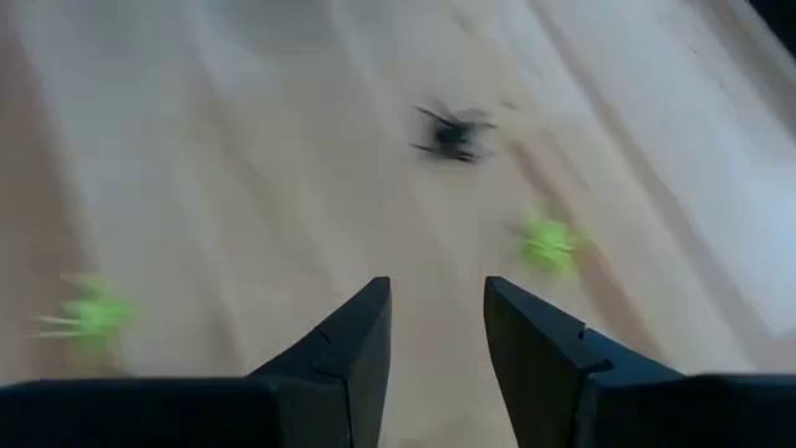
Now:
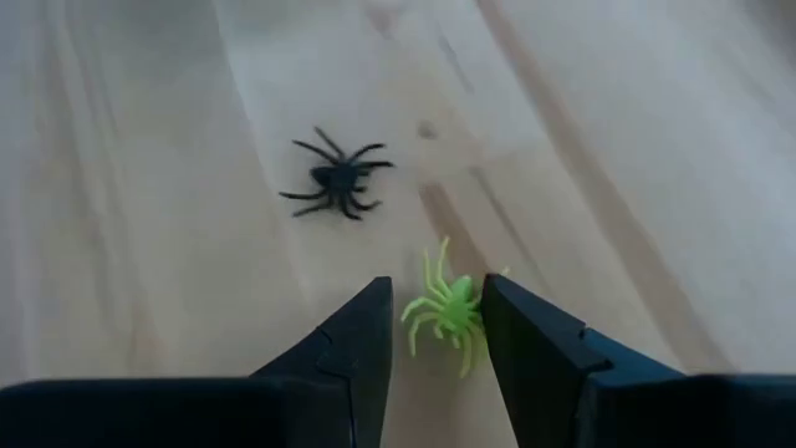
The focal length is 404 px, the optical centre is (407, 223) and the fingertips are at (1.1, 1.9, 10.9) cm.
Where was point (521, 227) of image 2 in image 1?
[583, 176]
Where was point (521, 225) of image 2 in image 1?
[583, 175]
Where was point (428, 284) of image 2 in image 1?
[527, 225]
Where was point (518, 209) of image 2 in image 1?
[579, 163]
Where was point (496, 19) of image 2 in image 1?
[548, 23]
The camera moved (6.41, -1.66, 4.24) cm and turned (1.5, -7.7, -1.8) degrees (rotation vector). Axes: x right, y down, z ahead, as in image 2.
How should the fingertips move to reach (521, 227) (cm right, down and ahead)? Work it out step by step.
Same point in image 1: (583, 176)
Lens distortion: small
Corrected for the turn = (583, 176) rotated by (-1.5, 7.7, 1.8) degrees = (653, 191)
Disparity in x = 653 - 521 = 132 px
Pixels from centre = 653 - 407 = 246 px
Depth = (focal length * move right - pixels from centre * move ahead) / disparity = (404 * 6.41 - 246 * 4.24) / 132 = (2589.64 - 1043.04) / 132 = 1546.6 / 132 = 11.7 cm
Right of the camera = (x - centre x) * depth / focal length = (521 - 407) * 11.7 / 404 = 3.3 cm
Down from the camera = (y - centre y) * depth / focal length = (227 - 223) * 11.7 / 404 = 0.1 cm
Offset = (right, down, depth) - fingertips = (3.3, 0.1, 11.7) - (1.1, 1.9, 10.9) = (2.2, -1.8, 0.8) cm
Between the fingers? maybe
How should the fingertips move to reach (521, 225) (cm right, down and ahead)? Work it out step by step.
Same point in image 1: (583, 175)
Lens distortion: small
Corrected for the turn = (583, 175) rotated by (-1.5, 7.7, 1.8) degrees = (653, 189)
Disparity in x = 653 - 521 = 132 px
Pixels from centre = 653 - 407 = 246 px
Depth = (focal length * move right - pixels from centre * move ahead) / disparity = (404 * 6.41 - 246 * 4.24) / 132 = (2589.64 - 1043.04) / 132 = 1546.6 / 132 = 11.7 cm
Right of the camera = (x - centre x) * depth / focal length = (521 - 407) * 11.7 / 404 = 3.3 cm
Down from the camera = (y - centre y) * depth / focal length = (225 - 223) * 11.7 / 404 = 0.1 cm
Offset = (right, down, depth) - fingertips = (3.3, 0.1, 11.7) - (1.1, 1.9, 10.9) = (2.2, -1.8, 0.8) cm
Between the fingers? maybe
